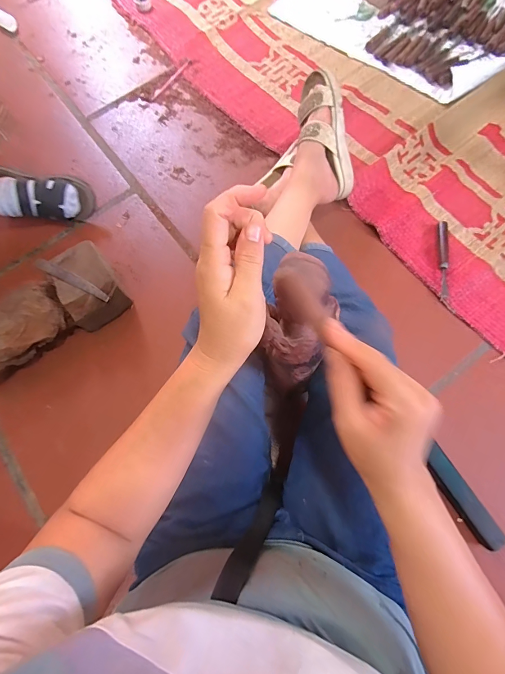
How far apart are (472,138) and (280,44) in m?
0.554

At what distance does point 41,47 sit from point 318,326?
4.026 ft

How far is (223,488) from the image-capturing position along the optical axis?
0.430 metres

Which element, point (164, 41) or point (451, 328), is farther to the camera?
point (164, 41)

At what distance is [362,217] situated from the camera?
764mm

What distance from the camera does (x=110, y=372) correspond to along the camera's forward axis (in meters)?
0.707

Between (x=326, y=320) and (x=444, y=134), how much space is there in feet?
2.669

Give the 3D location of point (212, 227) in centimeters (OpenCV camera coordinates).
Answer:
(-2.9, -7.8, 24.9)

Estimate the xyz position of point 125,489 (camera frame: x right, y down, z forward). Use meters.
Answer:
(-0.110, 0.132, 0.302)

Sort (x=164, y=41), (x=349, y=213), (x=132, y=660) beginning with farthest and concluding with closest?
(x=164, y=41) > (x=349, y=213) > (x=132, y=660)

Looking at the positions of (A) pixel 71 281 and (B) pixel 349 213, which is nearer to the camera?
(A) pixel 71 281

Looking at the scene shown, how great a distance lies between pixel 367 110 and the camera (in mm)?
860

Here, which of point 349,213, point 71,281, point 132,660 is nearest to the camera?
point 132,660

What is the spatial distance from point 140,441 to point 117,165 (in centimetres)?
78.1

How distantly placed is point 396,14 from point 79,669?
1.353m

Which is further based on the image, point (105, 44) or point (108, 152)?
point (105, 44)

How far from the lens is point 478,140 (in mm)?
811

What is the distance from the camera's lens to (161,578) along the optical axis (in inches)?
14.80

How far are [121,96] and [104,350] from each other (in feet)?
2.264

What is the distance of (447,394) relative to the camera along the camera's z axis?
0.671 m

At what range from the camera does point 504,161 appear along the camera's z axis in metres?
0.798

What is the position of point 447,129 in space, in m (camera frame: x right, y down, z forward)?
(0.458, -0.486, 0.816)

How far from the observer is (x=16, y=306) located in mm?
653
